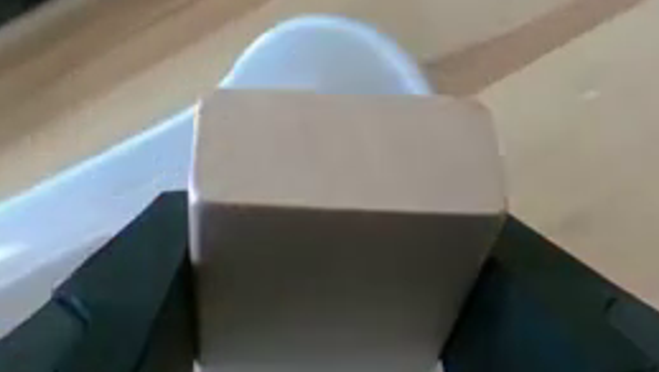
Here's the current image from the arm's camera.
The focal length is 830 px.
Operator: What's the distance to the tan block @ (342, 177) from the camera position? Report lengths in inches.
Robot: 3 inches.
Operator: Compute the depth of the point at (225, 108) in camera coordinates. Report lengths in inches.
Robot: 3 inches.
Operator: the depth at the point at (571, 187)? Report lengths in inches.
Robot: 10 inches.
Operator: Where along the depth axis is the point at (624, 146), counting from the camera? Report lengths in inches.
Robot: 10 inches.
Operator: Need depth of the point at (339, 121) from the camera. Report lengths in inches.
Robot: 3 inches.
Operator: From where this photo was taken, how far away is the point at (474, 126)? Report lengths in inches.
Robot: 3 inches.
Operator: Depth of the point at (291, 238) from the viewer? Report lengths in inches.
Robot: 3 inches.
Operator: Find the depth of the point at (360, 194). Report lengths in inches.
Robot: 3 inches.
